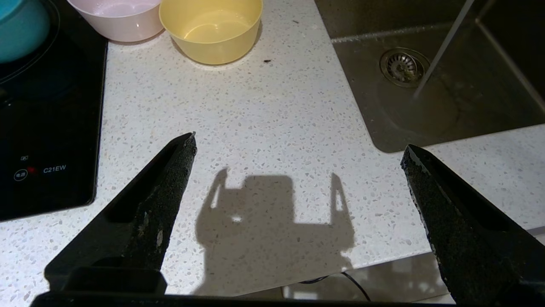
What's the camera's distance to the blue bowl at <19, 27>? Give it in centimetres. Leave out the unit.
30.6
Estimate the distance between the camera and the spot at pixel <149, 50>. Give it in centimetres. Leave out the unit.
35.1
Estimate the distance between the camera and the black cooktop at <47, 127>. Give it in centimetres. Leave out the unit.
30.0
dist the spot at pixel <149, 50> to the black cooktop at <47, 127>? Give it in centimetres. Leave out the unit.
14.6
